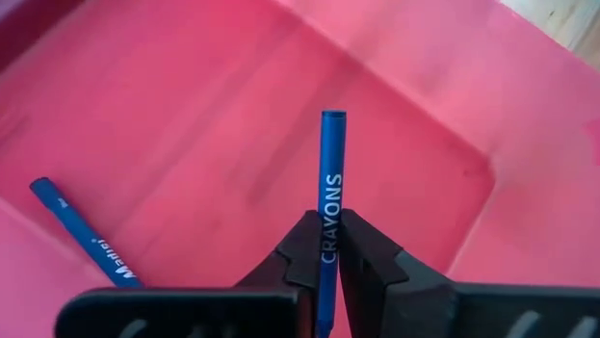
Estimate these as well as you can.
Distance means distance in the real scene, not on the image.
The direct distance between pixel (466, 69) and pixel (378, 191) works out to 90mm.
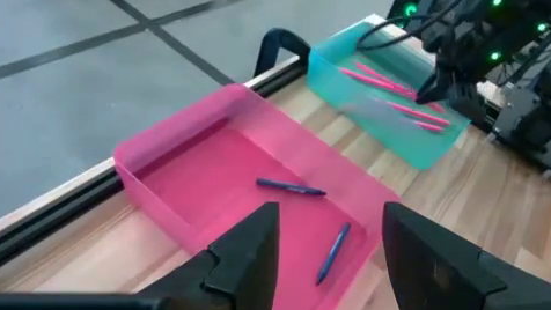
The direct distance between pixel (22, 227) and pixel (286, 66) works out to 418mm.
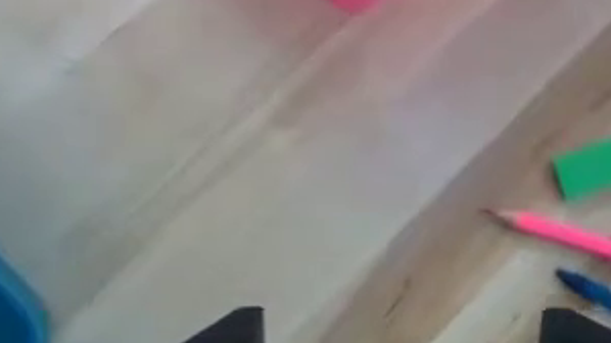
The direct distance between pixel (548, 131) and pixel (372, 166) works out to 84mm.
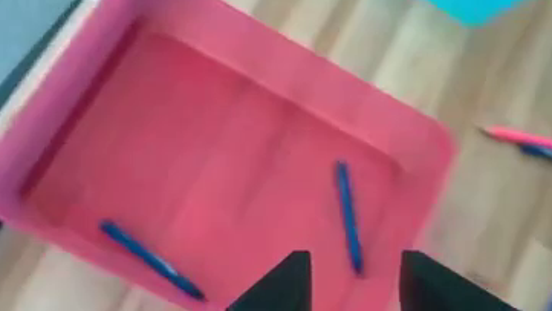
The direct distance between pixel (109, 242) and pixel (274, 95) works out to 164mm.
